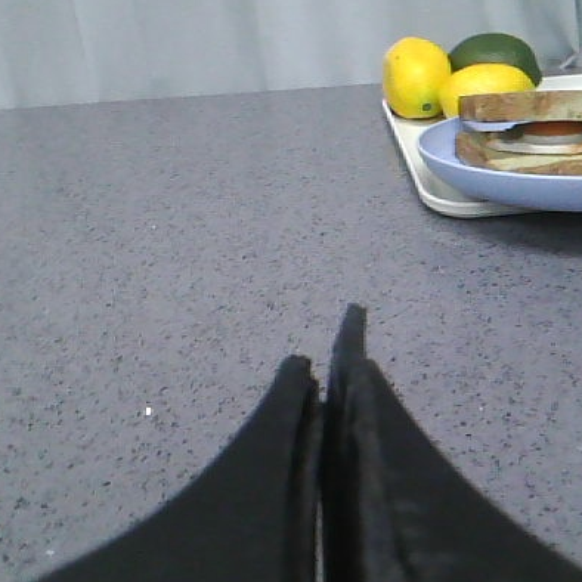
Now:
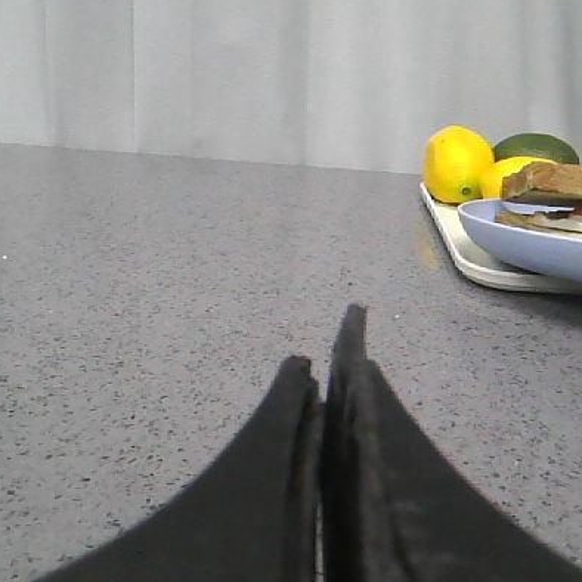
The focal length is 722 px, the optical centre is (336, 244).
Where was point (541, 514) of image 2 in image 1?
[503, 457]
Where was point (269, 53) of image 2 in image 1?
out of view
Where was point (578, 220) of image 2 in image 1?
[530, 142]
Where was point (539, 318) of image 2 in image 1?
[501, 245]
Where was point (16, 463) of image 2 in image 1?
[44, 476]
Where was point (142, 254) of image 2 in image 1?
[122, 229]
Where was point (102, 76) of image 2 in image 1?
[48, 30]
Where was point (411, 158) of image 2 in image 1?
[372, 66]
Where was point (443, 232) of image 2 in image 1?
[407, 161]
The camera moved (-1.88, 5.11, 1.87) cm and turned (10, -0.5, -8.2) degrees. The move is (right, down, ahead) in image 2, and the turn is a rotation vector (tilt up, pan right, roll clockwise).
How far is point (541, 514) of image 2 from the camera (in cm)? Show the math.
Match in image 1: (503, 457)
Lens distortion: small
With the camera's turn undone = (503, 457) rotated by (-10, 0.5, 8.2) degrees = (478, 628)
Parallax in y = 628 - 514 = 114 px
Pixels from centre = 628 - 244 = 384 px
Depth = (focal length * move down - pixels from centre * move ahead) / parallax = (722 * 5.11 - 384 * 1.87) / 114 = (3689.42 - 718.08) / 114 = 2971.34 / 114 = 26.1 cm
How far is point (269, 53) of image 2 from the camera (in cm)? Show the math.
Match in image 1: out of view, so can't triangulate
Estimated depth: about 75.3 cm
